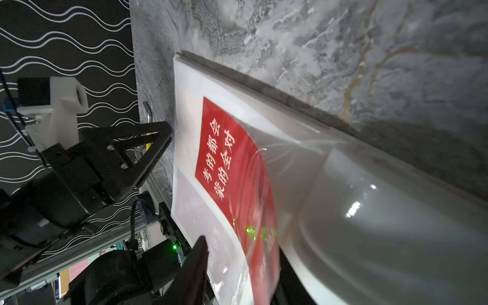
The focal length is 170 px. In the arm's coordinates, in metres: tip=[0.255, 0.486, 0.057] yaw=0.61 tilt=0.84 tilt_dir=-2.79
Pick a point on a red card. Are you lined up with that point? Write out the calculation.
Red card: at (231, 173)
Spot straight below the gripper: (251, 236)
Gap right in the picture ≈ -0.043 m
Gap up in the picture ≈ 0.019 m
Picture right, in the arm's axes = (cos(yaw), sin(yaw)) = (cos(0.61), sin(0.61)) = (0.820, 0.573)
Picture up, in the arm's axes = (-sin(yaw), cos(yaw)) = (-0.573, 0.820)
Move = gap right × picture right + gap up × picture up = -0.043 × (0.820, 0.573) + 0.019 × (-0.573, 0.820) = (-0.046, -0.009) m
New position = tip + move = (0.255, 0.486) + (-0.046, -0.009) = (0.209, 0.477) m
Distance to move = √((-0.046)² + (-0.009)²) = 0.047 m
Lined up (within 0.02 m)? 0.047 ≥ 0.02, so no
